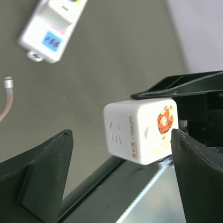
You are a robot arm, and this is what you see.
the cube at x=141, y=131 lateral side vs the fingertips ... right
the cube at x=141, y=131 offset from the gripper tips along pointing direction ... 2.1 centimeters
